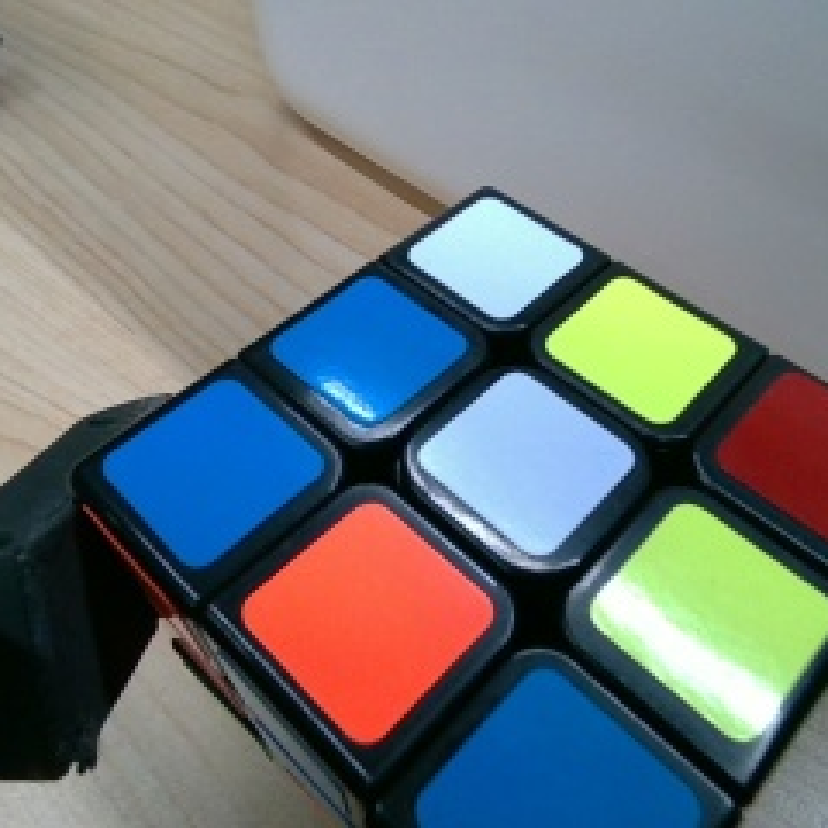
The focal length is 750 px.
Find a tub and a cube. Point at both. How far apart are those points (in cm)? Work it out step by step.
Tub: pixel (757, 191), depth ≈ 12.1 cm
Cube: pixel (519, 519), depth ≈ 6.9 cm
Offset across the image ≈ 6.5 cm
Depth offset = 12.1 - 6.9 = 5.2 cm
Distance = √(offset across the image² + depth offset²) = √(6.5² + 5.2²) = 8.3 cm
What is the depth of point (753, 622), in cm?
6.4
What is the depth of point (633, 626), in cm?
6.4
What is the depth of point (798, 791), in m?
0.12
